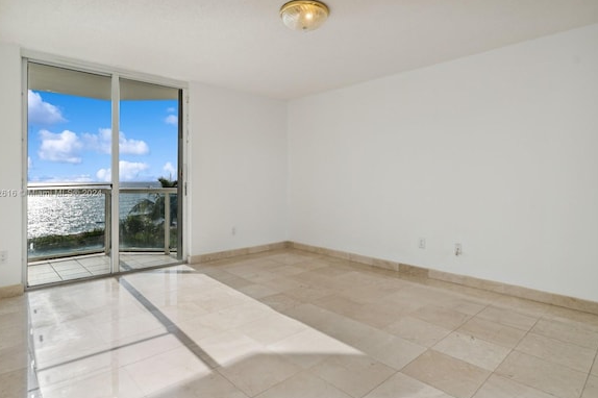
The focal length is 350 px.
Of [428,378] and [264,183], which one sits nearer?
[428,378]

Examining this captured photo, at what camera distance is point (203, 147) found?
489 centimetres

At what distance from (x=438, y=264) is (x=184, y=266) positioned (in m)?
3.24

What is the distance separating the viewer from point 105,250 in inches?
177

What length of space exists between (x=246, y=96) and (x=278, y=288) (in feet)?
10.1

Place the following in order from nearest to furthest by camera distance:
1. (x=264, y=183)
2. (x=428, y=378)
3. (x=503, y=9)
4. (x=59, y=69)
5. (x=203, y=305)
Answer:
(x=428, y=378)
(x=503, y=9)
(x=203, y=305)
(x=59, y=69)
(x=264, y=183)

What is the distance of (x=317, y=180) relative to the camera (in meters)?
5.49

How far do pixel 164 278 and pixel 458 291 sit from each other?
330 centimetres

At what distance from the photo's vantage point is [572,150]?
3088 mm

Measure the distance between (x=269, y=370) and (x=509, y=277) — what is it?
270cm

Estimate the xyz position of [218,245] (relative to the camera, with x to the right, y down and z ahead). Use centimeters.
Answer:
(-118, 68, 509)

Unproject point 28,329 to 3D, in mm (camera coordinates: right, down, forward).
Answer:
(-2107, 1018, 2728)

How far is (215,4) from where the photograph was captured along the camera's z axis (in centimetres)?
261

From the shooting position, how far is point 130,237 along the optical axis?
4576 millimetres

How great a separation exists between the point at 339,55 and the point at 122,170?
294cm

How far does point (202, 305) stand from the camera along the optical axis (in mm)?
3222

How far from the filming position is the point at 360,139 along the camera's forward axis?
4.84m

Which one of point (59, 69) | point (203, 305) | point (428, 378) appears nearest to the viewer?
point (428, 378)

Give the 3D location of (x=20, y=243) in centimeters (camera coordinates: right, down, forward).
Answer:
(-284, 45, 355)

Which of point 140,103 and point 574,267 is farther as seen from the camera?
point 140,103

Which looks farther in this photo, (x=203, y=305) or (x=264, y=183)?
(x=264, y=183)

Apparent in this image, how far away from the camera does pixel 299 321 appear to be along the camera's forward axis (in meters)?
2.87

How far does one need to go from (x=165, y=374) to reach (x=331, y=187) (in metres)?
3.65
